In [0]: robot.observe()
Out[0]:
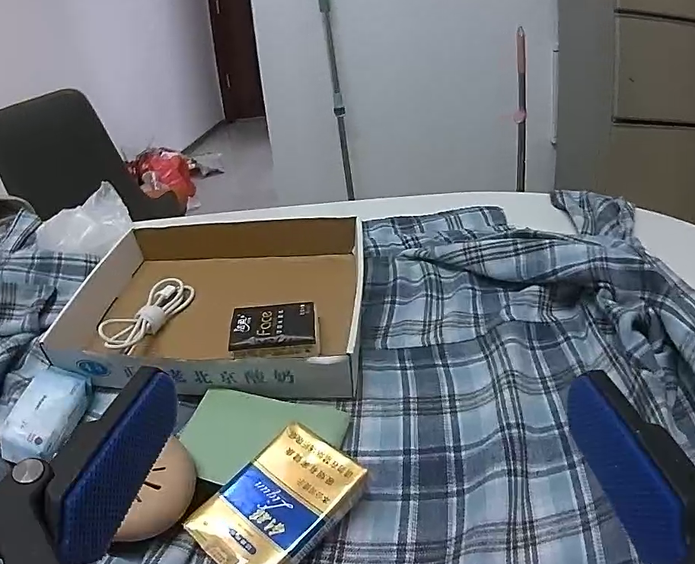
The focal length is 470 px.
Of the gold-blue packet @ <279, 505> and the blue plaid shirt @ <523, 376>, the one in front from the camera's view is the gold-blue packet.
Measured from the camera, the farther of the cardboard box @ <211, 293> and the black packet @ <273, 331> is the cardboard box.
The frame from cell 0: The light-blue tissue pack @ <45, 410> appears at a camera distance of 26.8 cm.
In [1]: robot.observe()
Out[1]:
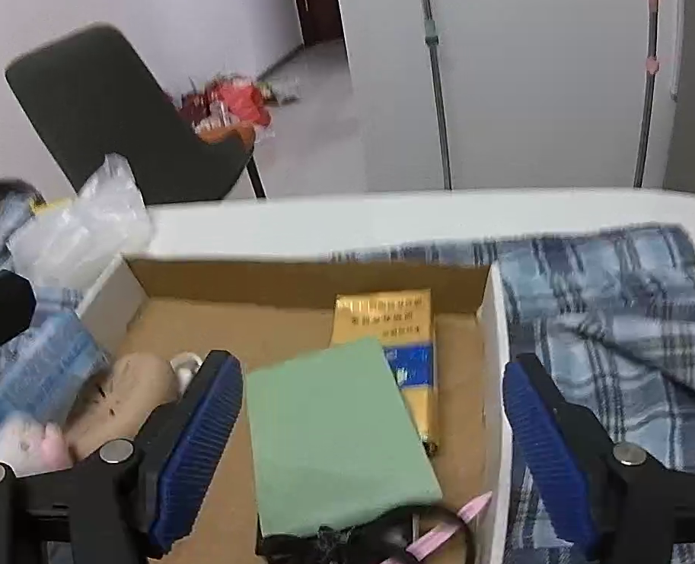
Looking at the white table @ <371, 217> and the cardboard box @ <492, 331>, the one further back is the white table.
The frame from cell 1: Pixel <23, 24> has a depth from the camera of 130.5 cm.
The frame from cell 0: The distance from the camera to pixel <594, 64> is 93.6 cm.
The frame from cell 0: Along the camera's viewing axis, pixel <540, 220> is 48.7 cm out.
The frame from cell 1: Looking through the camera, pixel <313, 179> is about 198.5 cm away.
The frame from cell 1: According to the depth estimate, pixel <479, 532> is 16.4 cm from the camera.
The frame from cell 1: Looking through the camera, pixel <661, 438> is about 18.0 cm away.
